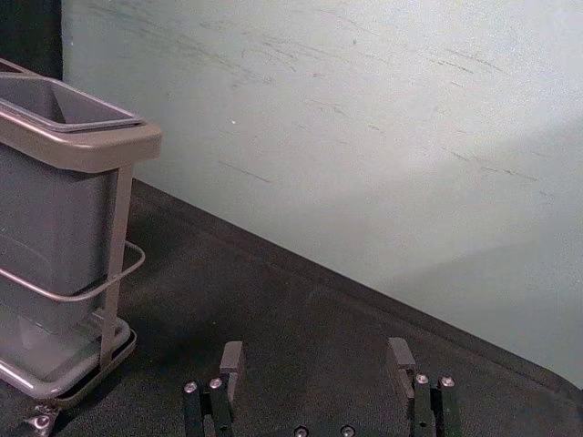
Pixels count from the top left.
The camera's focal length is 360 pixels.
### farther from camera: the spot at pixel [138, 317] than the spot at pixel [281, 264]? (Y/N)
N

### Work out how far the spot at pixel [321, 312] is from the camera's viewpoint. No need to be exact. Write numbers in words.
Thirty-five centimetres

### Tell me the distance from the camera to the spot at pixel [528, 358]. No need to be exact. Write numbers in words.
Sixty-eight centimetres

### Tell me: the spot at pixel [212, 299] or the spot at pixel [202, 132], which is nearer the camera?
The spot at pixel [212, 299]

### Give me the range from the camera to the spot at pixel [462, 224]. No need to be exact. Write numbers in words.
Sixty-four centimetres

